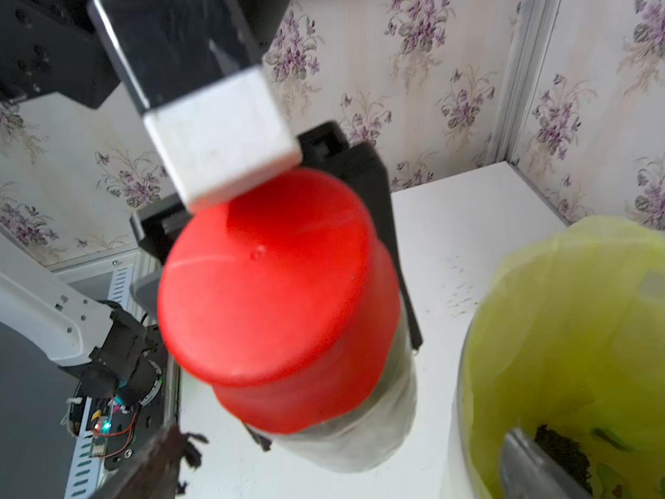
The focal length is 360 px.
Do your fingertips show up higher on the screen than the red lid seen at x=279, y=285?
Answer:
no
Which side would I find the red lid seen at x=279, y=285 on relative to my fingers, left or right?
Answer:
left
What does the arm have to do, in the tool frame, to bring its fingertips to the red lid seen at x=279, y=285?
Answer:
13 mm left, 44 mm up, 5 mm forward
